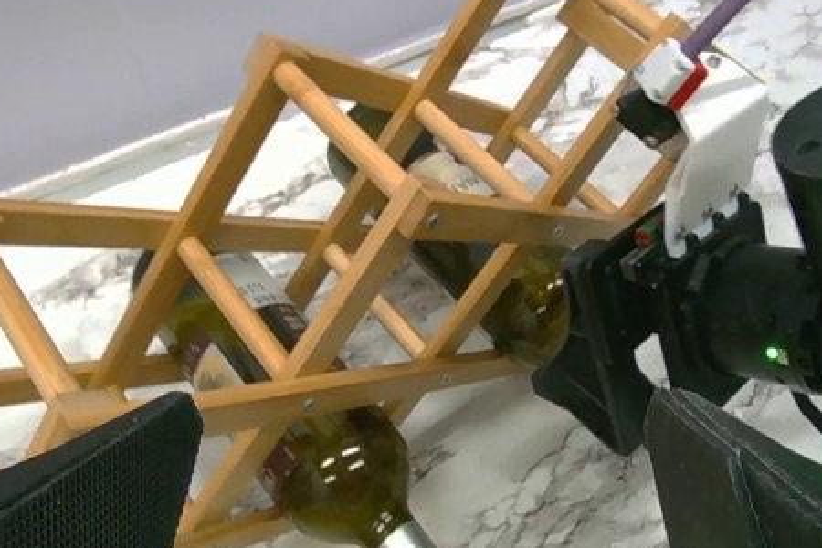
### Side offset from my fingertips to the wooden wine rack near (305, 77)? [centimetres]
Left by 6.1 cm

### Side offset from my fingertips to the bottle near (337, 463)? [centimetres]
Left by 5.3 cm

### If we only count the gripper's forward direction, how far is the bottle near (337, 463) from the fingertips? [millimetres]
Roughly 113 mm

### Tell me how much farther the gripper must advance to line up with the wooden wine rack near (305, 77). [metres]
Roughly 0.229 m

